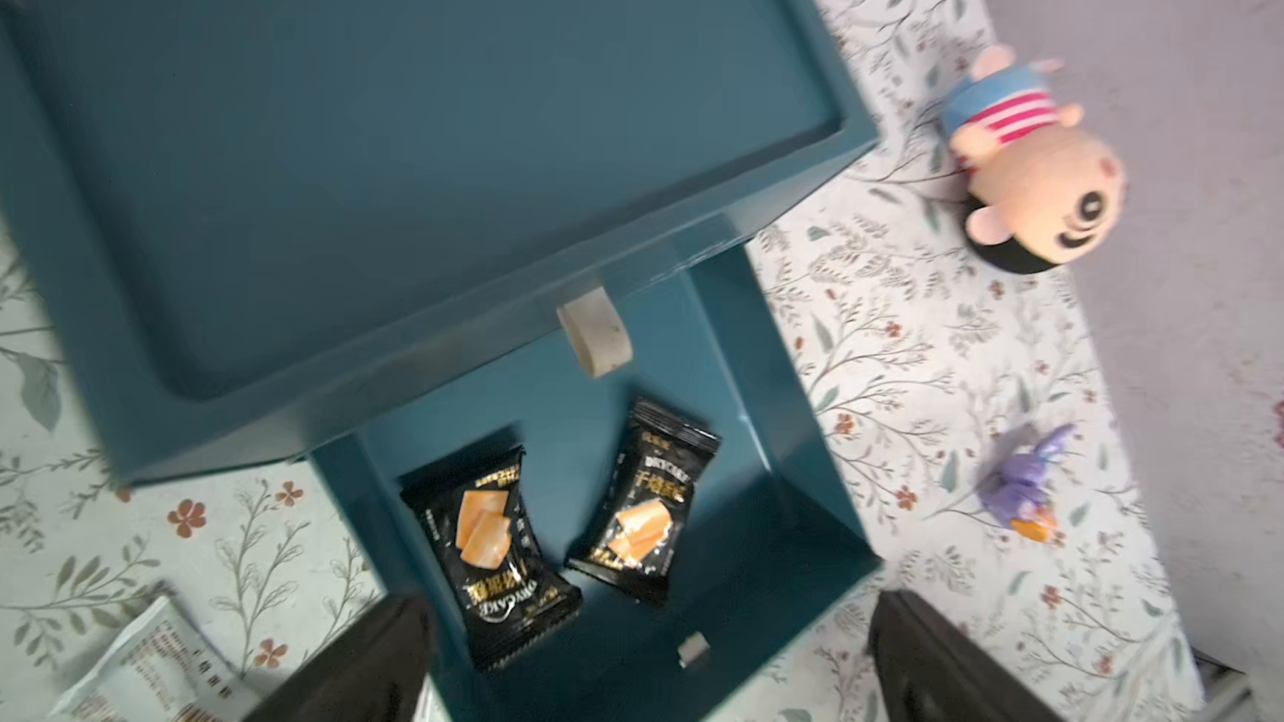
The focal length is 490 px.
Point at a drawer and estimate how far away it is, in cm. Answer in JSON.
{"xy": [582, 712], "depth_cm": 22.6}
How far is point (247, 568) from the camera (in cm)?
25.7
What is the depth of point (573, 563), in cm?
23.8
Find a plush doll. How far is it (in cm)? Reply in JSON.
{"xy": [1045, 202], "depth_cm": 37.6}
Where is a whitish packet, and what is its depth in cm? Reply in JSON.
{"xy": [164, 687], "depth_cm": 22.8}
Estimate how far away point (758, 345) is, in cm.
24.4
